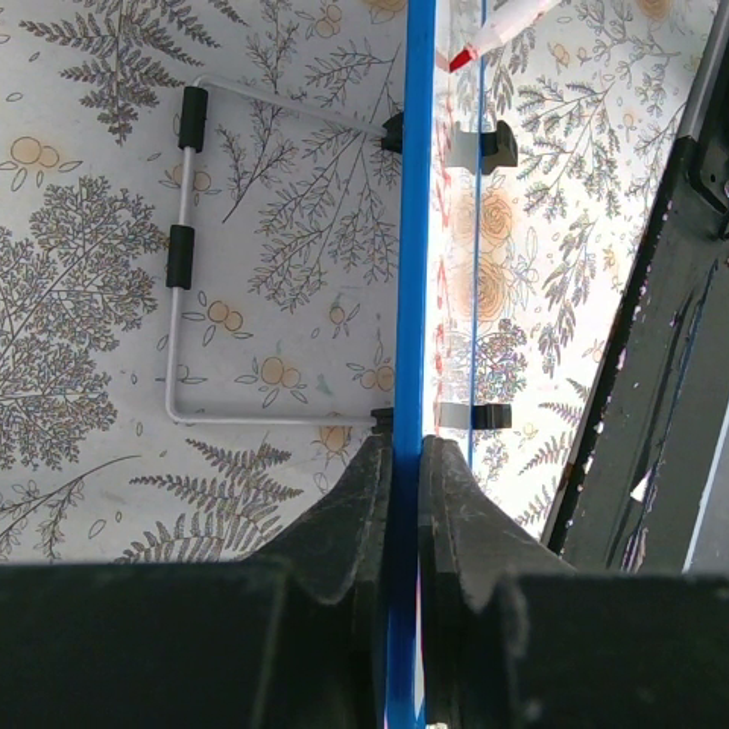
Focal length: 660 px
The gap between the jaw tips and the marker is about 11.3 centimetres.
